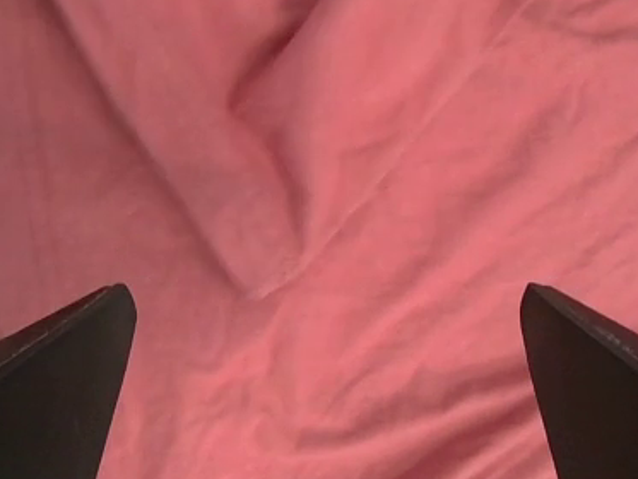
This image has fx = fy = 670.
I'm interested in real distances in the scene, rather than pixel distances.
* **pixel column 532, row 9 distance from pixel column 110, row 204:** 7 inches.
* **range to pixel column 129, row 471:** 10 inches.
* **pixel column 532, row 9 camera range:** 11 inches.
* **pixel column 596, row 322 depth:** 5 inches.
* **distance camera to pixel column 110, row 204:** 9 inches.
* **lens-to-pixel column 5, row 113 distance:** 8 inches.
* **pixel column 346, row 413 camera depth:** 11 inches.
